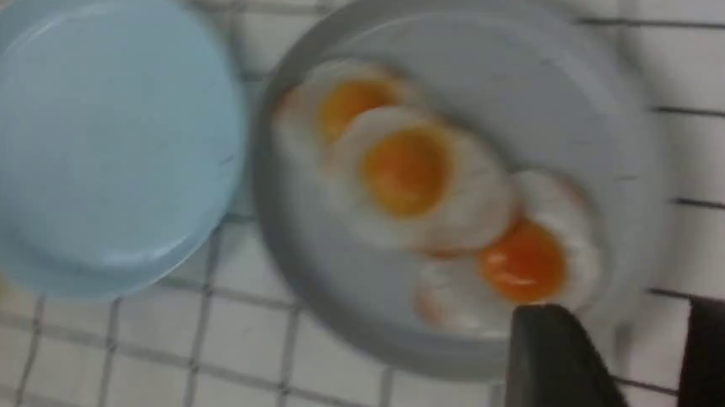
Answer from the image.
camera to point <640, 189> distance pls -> 34.1 cm, roughly.
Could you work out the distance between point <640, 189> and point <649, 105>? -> Roughly 3.8 cm.
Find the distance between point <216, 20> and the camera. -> 41.2 cm.
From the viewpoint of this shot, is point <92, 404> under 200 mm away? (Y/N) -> N
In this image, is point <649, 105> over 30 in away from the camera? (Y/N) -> N
